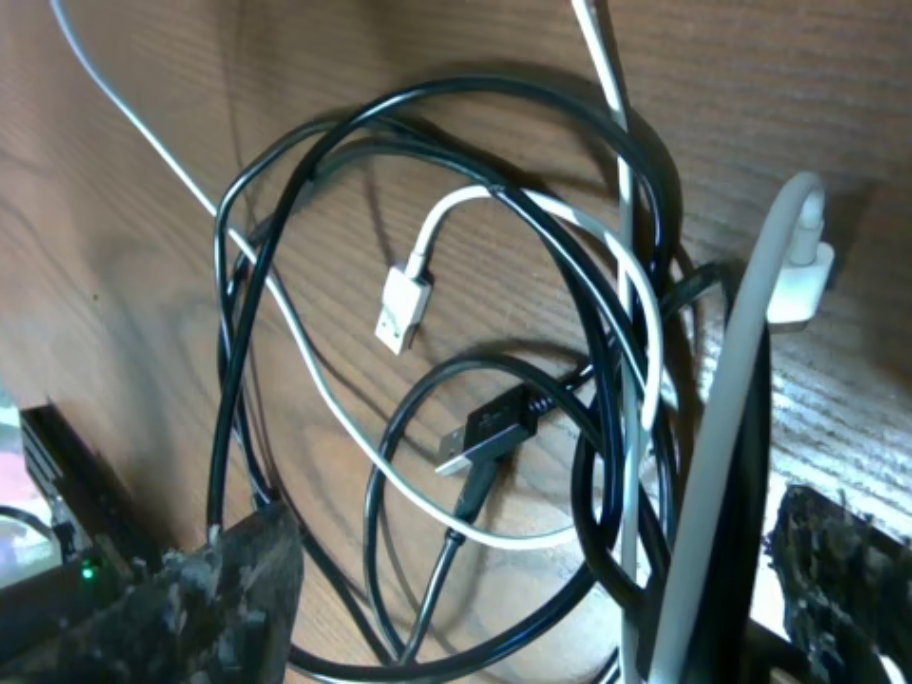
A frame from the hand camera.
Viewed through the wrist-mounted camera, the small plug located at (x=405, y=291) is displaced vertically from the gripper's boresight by 6 millimeters up.
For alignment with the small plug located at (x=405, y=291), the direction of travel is left.
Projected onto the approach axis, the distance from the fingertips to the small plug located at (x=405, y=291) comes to 106 millimeters.
